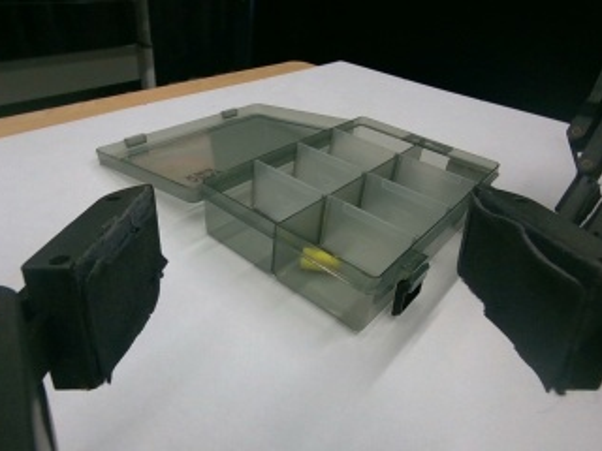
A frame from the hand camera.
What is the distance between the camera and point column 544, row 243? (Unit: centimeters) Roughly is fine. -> 8 cm.
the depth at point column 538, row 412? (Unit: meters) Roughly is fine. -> 0.20 m.
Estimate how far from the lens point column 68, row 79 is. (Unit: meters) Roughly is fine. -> 1.63 m.
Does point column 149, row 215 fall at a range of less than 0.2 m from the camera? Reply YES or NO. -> YES.
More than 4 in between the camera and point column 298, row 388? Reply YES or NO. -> YES.
